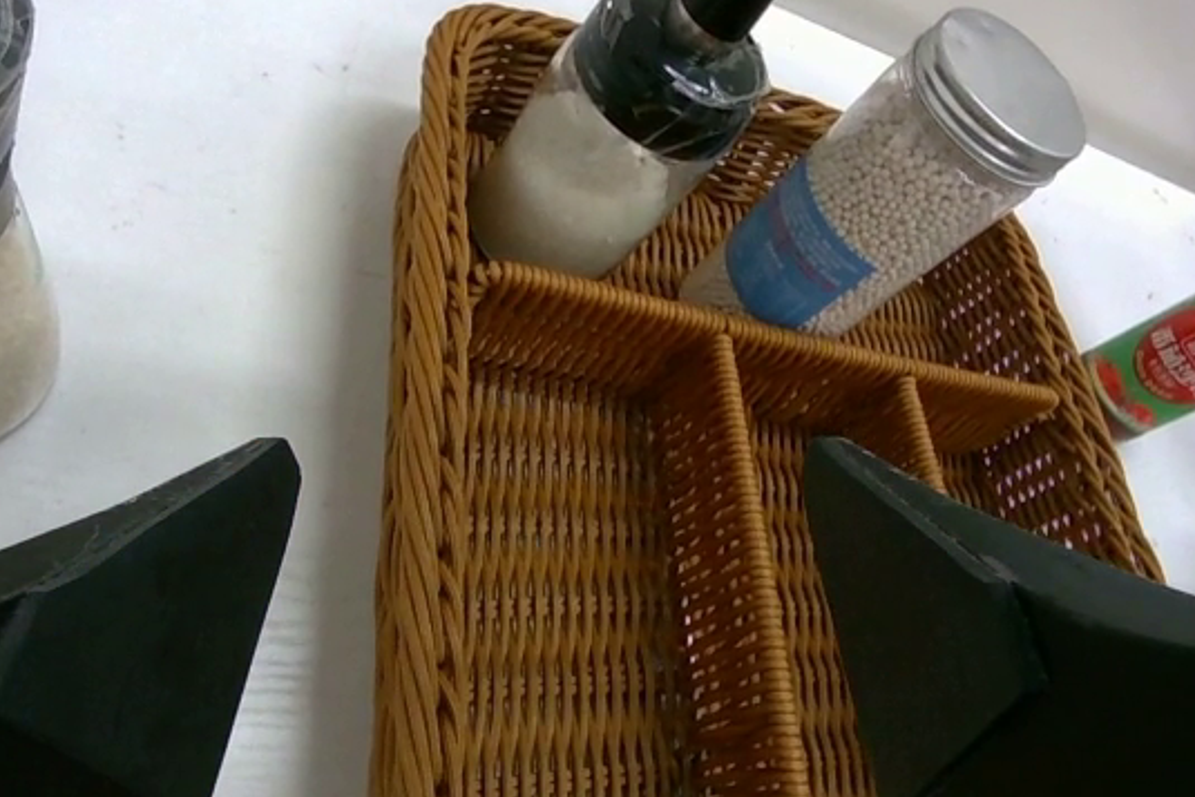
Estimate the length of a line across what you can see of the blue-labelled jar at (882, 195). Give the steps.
Actual size ≈ 5.5 cm
Edges: (824, 137), (944, 257)
Apparent size = √((944 - 824)² + (257 - 137)²) = 170 px
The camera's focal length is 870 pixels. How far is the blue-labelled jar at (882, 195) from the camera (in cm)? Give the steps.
Depth = focal length × actual size / apparent size = 870 × 5.5 / 170 = 28.1 cm
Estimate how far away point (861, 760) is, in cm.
29.8
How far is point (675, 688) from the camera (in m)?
0.279
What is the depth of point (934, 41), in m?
0.249
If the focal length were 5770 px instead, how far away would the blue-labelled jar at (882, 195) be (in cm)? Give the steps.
Depth = focal length × actual size / apparent size = 5770 × 5.5 / 170 = 186.7 cm
